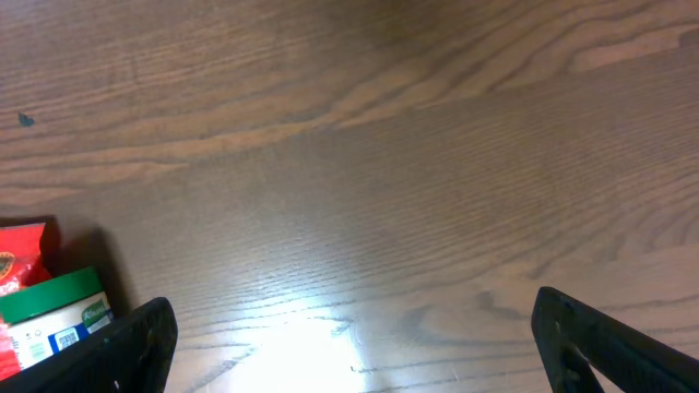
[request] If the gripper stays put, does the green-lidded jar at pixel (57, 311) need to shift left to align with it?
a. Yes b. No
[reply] b
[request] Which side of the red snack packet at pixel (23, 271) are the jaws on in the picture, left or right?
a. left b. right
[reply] b
